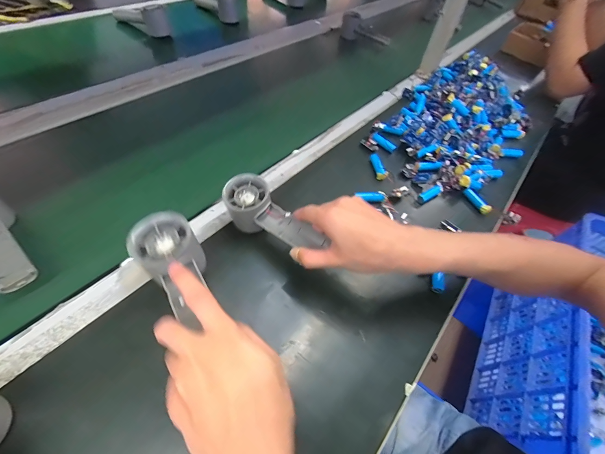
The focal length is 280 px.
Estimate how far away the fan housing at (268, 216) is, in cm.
35.9
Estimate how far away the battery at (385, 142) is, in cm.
53.4
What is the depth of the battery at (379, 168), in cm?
49.2
